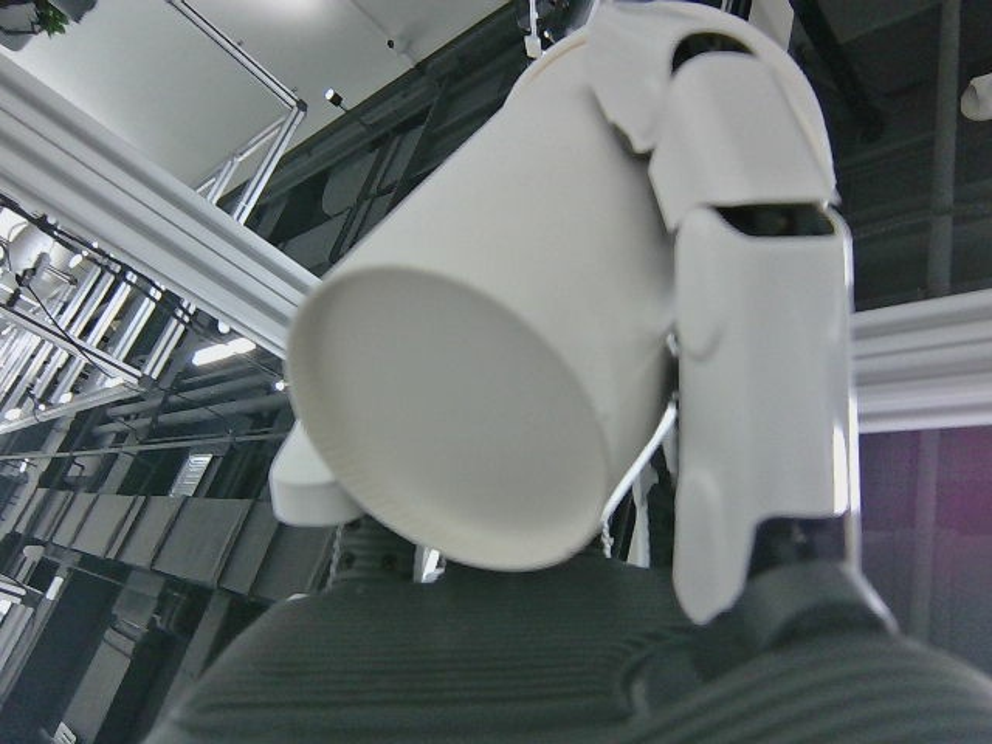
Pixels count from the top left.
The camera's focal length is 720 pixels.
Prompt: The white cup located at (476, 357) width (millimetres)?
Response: To grasp the white cup located at (476, 357), the gripper must open about 68 mm.

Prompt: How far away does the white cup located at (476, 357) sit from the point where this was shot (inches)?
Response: Along the camera's viewing axis, the white cup located at (476, 357) is 3.8 in out.

